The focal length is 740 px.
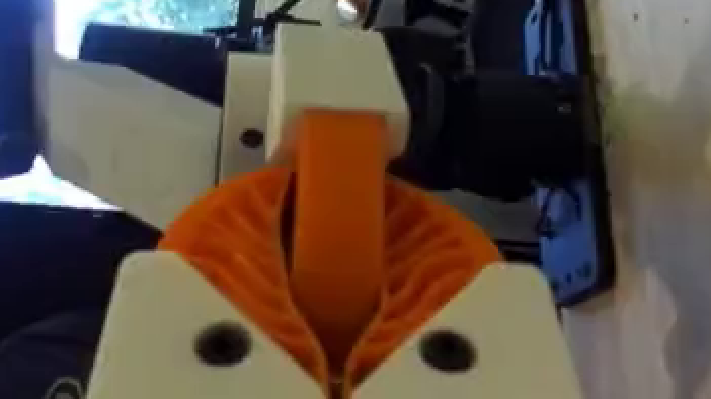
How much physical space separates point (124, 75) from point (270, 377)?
191 mm

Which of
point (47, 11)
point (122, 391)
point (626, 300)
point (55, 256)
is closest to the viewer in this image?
point (122, 391)

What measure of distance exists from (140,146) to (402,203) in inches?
5.57

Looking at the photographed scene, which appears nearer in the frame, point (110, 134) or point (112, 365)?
point (112, 365)

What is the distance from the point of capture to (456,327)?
153 millimetres

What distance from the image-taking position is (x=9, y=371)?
1.113 m

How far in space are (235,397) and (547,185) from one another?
0.320 meters

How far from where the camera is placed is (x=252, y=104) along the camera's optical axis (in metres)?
0.255

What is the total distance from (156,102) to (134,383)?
0.170 meters

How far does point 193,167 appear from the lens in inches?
10.83

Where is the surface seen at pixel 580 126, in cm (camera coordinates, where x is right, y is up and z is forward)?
(11.8, 3.9, 39.5)

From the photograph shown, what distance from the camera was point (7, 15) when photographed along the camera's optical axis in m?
0.271

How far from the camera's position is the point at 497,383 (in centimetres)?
14.2

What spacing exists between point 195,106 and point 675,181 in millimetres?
209

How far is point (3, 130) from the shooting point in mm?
289

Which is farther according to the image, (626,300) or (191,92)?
(626,300)

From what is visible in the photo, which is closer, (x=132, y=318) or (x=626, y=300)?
(x=132, y=318)

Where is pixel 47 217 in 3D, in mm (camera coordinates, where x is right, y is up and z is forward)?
(-552, -33, 1305)

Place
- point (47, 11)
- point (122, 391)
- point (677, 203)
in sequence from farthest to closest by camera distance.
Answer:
1. point (677, 203)
2. point (47, 11)
3. point (122, 391)

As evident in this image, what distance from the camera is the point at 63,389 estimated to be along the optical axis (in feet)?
3.594

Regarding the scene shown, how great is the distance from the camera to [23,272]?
1.252m

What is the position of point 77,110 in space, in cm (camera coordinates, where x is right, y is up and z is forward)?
(-11.0, 3.5, 28.5)
